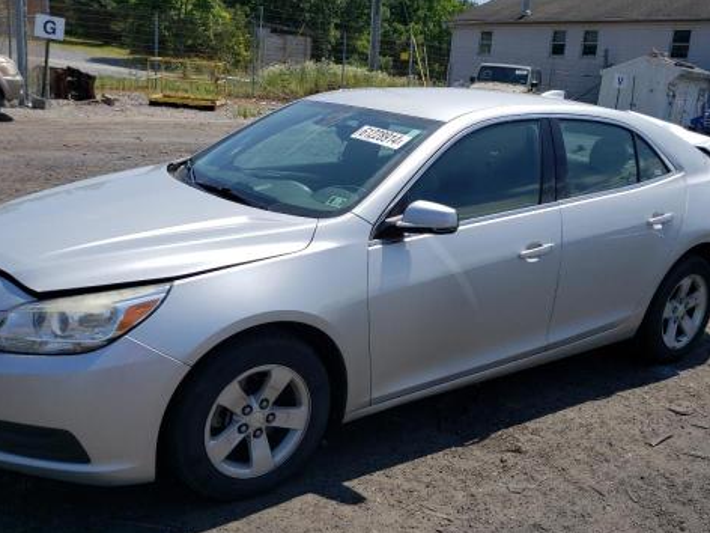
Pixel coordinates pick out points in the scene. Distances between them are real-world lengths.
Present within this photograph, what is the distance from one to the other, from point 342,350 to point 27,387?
1.19 metres

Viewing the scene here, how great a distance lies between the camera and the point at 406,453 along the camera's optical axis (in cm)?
373

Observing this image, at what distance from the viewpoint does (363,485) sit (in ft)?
11.2

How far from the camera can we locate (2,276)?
2923mm

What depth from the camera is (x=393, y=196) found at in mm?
3478

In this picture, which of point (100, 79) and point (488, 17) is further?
point (488, 17)

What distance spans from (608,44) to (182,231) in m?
39.5

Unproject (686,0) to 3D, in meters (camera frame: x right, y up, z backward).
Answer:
(15.16, 12.12, -37.33)

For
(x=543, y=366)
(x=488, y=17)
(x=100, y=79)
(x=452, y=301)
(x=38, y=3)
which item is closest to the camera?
(x=452, y=301)

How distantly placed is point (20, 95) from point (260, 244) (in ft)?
45.0

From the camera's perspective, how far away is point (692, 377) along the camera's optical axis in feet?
16.1

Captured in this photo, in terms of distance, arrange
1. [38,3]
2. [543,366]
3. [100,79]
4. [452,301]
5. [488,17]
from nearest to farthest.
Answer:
[452,301] → [543,366] → [38,3] → [100,79] → [488,17]

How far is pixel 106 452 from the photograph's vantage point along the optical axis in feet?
9.24

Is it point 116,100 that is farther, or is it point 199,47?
point 199,47

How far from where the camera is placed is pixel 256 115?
19.5 meters

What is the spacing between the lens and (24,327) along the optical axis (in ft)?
9.02

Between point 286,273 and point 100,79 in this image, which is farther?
point 100,79

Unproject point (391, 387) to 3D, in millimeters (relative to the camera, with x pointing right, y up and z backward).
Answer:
(161, -530, -3526)

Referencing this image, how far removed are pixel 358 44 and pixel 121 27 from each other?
115 feet

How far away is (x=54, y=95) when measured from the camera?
60.1ft

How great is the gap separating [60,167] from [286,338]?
763 cm

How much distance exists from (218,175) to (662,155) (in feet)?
8.44

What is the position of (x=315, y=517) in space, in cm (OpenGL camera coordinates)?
(-16, -98, -315)
